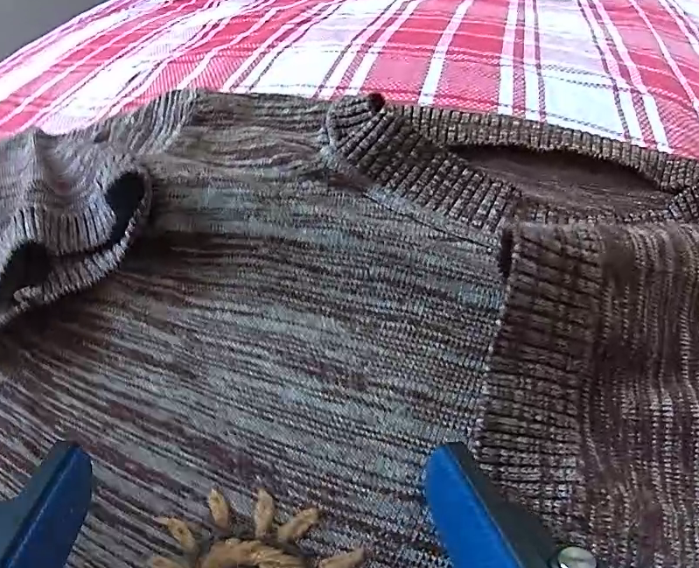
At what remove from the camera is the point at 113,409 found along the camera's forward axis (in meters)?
0.155

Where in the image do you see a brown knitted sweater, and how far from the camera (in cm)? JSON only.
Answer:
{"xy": [304, 334], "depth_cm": 17.0}

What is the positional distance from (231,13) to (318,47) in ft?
0.635

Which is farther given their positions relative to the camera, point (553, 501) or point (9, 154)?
point (9, 154)

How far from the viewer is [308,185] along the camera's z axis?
22.3 cm

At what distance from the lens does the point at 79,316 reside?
0.609 ft

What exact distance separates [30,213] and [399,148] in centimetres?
16.7

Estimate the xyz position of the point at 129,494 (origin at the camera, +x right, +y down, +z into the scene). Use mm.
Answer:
(-62, 61, 137)

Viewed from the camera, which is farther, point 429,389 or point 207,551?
point 429,389

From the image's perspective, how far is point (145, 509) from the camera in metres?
0.134

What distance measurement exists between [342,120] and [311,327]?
11.4cm

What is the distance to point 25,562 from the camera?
0.214 ft

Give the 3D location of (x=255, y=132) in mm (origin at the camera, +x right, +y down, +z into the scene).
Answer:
(-46, -77, 263)

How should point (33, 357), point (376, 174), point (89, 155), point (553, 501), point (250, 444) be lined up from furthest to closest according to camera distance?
point (89, 155) → point (376, 174) → point (33, 357) → point (250, 444) → point (553, 501)

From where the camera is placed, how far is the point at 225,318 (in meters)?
0.178

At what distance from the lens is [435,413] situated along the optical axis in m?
0.147

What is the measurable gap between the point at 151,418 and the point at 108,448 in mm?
17

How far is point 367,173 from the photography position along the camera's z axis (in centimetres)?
22.3

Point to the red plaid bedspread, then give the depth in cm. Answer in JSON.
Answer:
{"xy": [514, 2], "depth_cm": 42.6}
